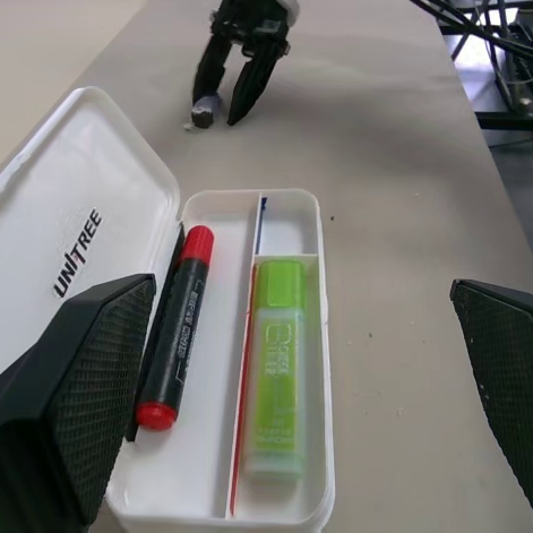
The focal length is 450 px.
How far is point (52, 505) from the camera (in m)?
0.063
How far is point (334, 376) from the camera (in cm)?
19.5
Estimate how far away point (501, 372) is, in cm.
8.3
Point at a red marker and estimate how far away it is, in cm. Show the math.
Pixel: (173, 328)
Opposite edges: (161, 324), (194, 332)
Span in the image = √((194 - 161)² + (332 - 324)²) = 34 px
Real span ≈ 1.5 cm
Depth = focal length × real span / span in the image = 450 × 1.5 / 34 = 19.9 cm
